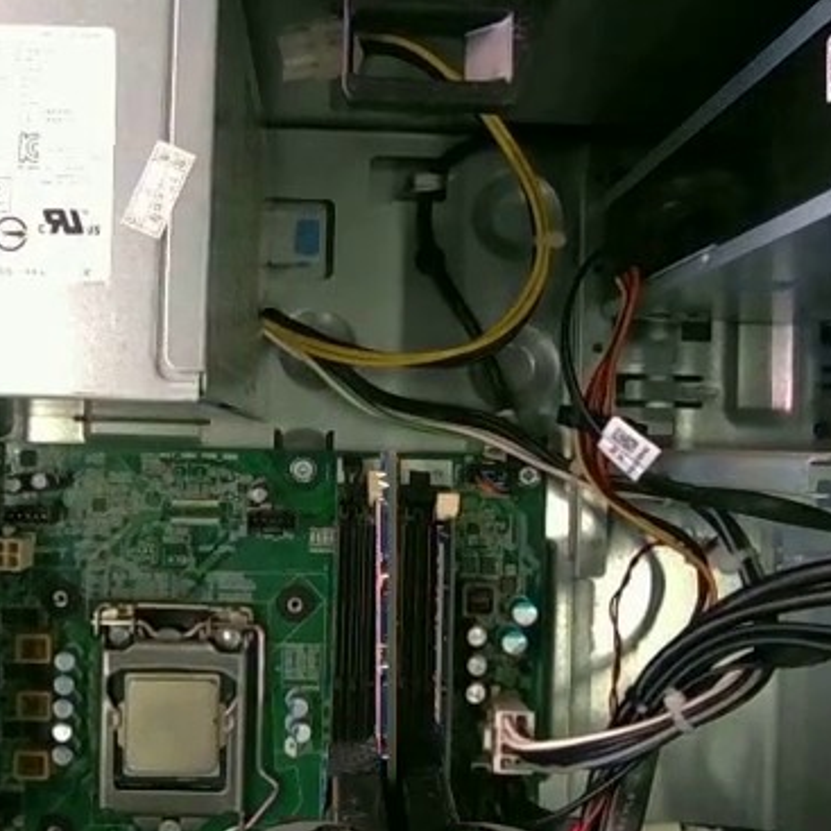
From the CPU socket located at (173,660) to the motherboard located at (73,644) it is 3 cm.
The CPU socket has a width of 4 cm.
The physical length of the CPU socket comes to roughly 7 cm.
